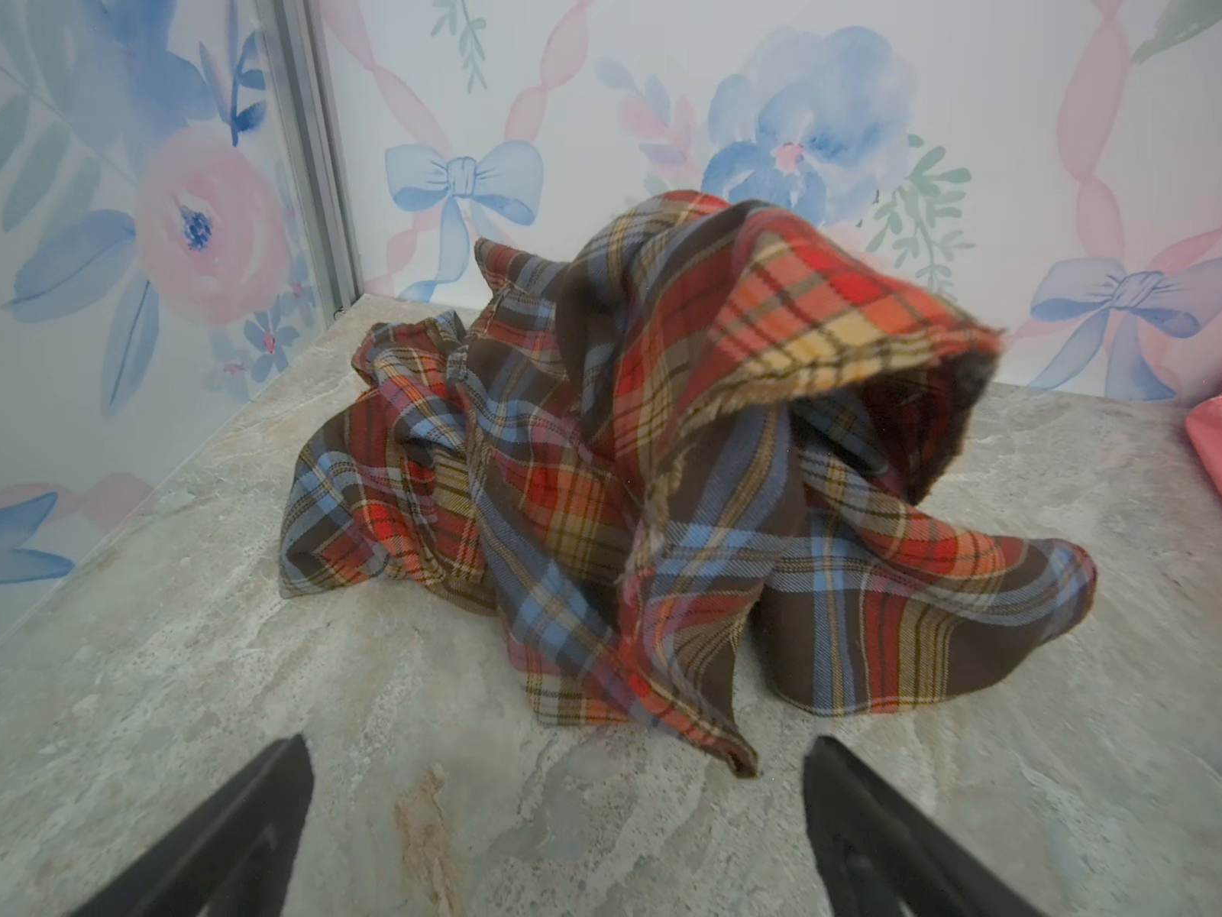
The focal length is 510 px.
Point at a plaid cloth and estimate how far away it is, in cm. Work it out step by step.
Location: (579, 450)
Edges: (382, 325), (1034, 648)
Span in pixels = √((1034 - 382)² + (648 - 325)²) = 728 px
Real span ≈ 33.4 cm
Distance from the camera = focal length · real span / span in pixels = 510 · 33.4 / 728 = 23.4 cm
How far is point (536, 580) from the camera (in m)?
0.179
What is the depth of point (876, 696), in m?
0.213
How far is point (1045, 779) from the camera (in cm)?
20.6
